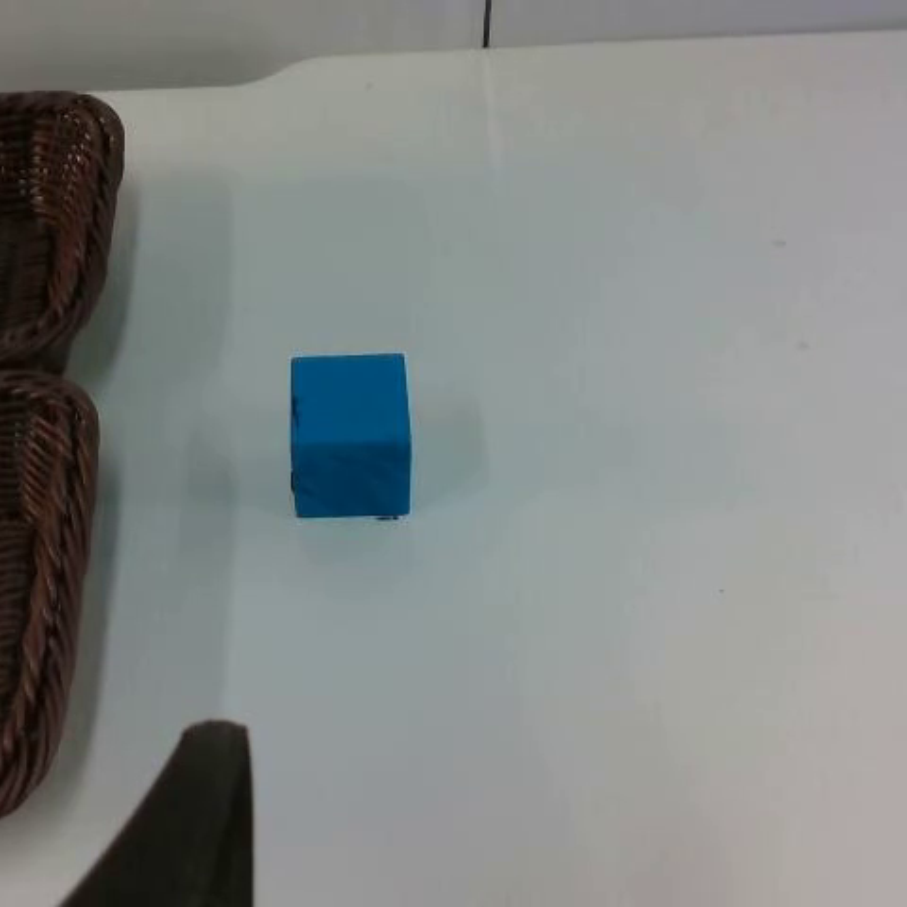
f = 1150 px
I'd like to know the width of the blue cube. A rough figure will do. 5cm
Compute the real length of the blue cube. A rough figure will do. 7cm
